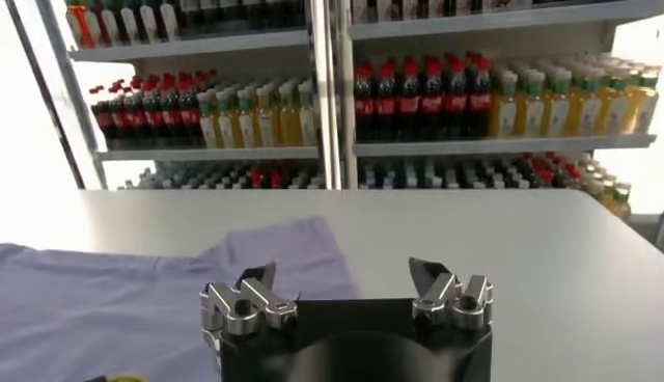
(1) Estimate the distance from the camera to the shirt seen at <126, 302>.
Solution: Approximately 39.4 centimetres.
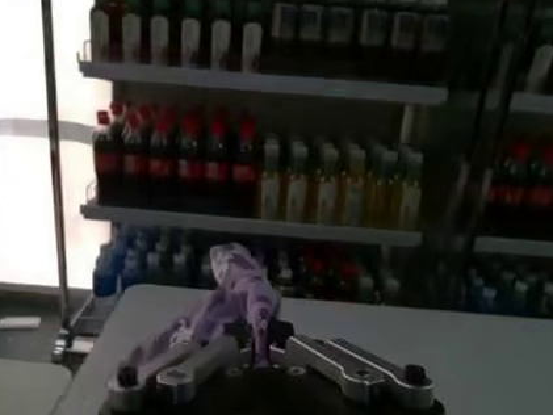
(2) Estimate the distance from the camera to pixel <105, 43>.
Solution: Approximately 103.7 centimetres.
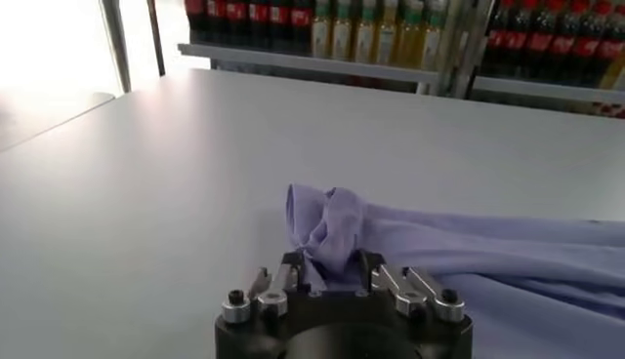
(3) Estimate the distance from the camera to pixel <440, 88>.
Solution: Approximately 106.6 centimetres.
